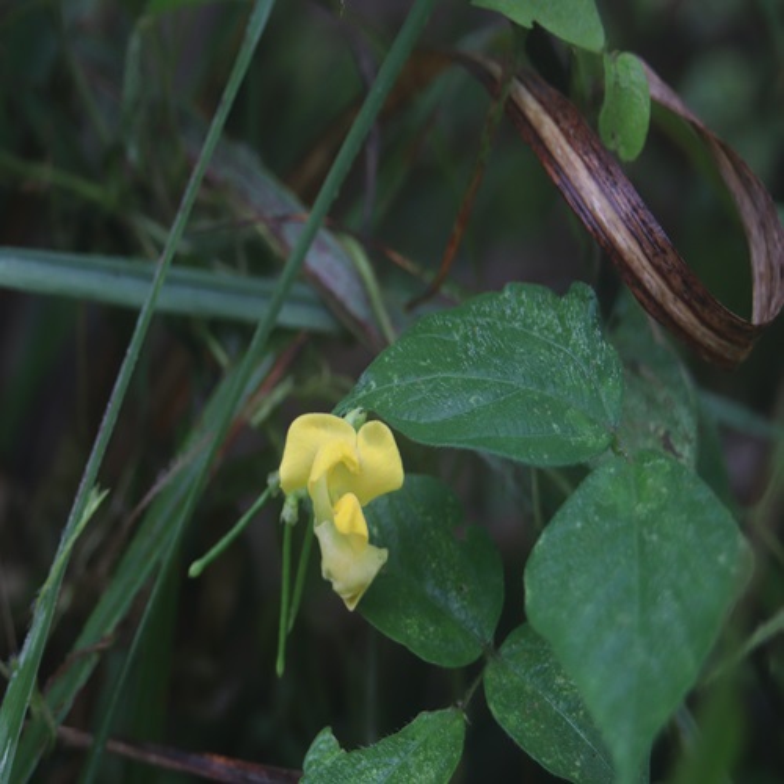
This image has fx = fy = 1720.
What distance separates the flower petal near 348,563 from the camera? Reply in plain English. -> The flower petal near 348,563 has a depth from the camera of 262 millimetres.
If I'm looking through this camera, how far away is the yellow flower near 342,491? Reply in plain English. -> The camera sees the yellow flower near 342,491 at a depth of 263 millimetres.
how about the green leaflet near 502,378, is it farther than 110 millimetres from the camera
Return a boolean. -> True
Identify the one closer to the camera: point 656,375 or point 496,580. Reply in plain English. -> In the comparison between point 656,375 and point 496,580, the closer to the camera is point 496,580.
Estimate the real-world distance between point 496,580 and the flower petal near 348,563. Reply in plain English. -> The distance separating point 496,580 and the flower petal near 348,563 is roughly 30 millimetres.
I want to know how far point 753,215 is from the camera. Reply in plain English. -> The camera depth at point 753,215 is 311 millimetres.
